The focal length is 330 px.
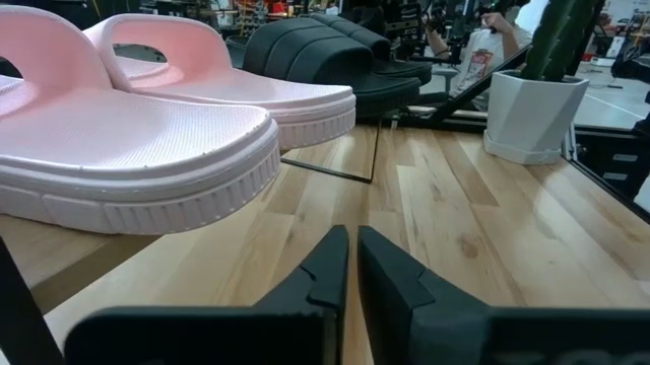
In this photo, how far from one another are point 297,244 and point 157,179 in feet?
0.843

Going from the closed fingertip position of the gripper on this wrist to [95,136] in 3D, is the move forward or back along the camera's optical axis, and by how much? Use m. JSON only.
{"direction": "forward", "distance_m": 0.020}

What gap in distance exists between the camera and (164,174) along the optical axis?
0.100 meters

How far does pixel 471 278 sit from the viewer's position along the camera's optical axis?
12.49 inches

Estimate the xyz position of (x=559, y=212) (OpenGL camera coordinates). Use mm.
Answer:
(309, -36, -434)

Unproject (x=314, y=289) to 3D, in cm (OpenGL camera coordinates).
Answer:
(-0.2, -2.0, -6.4)

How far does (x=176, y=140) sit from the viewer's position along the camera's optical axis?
0.399 ft

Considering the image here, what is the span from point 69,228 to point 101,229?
0.055ft

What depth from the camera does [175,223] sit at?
0.105m

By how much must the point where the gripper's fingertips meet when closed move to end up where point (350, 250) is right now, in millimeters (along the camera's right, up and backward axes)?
(14, -48, -229)

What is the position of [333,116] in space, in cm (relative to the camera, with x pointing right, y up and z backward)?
(0.3, 3.6, -17.0)

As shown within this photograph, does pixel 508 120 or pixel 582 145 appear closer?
pixel 508 120

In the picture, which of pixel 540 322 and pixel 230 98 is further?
pixel 230 98

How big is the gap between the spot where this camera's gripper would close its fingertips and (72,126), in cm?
13.1

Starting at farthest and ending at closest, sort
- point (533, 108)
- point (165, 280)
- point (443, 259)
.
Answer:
point (533, 108) → point (443, 259) → point (165, 280)

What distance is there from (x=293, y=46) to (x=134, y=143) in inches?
6.29

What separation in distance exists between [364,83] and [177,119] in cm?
15.6

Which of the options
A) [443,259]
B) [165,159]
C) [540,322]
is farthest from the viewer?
[443,259]

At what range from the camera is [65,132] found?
0.134m

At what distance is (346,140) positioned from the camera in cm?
62.2

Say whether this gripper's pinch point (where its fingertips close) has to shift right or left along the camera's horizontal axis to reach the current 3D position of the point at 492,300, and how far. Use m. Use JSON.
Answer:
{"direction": "right", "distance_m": 0.138}

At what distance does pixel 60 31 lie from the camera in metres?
0.168

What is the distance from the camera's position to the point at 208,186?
104 mm

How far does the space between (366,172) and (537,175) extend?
0.286 m

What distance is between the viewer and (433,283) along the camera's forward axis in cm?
6.7

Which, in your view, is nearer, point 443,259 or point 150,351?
point 150,351

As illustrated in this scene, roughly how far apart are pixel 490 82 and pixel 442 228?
0.407 meters
